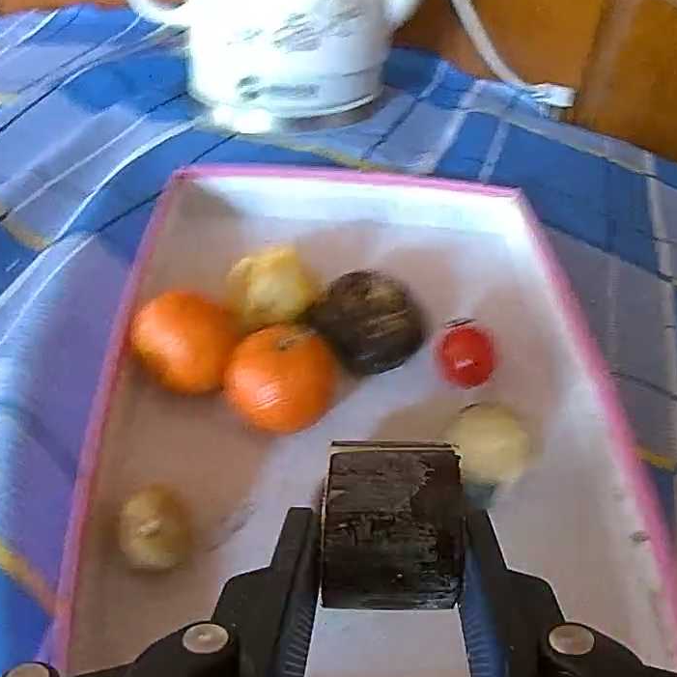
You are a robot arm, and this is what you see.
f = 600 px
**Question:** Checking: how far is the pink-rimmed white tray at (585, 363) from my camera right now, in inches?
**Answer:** Approximately 9.4 in.

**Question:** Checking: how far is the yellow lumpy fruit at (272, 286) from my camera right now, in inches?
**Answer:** Approximately 9.3 in.

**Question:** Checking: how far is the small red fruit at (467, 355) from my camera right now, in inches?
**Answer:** Approximately 9.4 in.

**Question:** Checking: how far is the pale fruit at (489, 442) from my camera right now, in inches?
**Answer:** Approximately 8.0 in.

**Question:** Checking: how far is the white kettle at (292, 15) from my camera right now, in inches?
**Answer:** Approximately 13.2 in.

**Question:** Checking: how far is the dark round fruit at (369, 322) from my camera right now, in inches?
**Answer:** Approximately 9.4 in.

